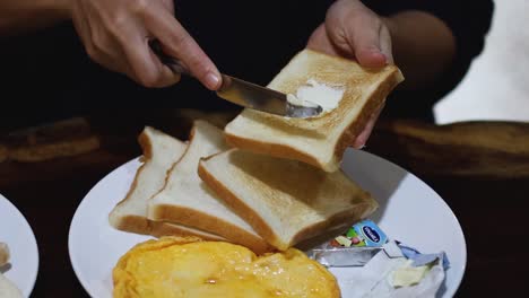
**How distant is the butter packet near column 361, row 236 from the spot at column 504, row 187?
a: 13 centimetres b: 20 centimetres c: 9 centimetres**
a

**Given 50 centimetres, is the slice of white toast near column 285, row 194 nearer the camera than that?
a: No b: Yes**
a

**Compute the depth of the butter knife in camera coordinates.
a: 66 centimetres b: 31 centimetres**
a

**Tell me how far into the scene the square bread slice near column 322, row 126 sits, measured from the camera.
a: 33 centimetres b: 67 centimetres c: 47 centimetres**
b

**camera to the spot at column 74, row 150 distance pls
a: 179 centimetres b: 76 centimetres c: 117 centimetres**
b

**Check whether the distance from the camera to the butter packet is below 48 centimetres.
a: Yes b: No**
b

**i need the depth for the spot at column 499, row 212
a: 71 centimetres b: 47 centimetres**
a

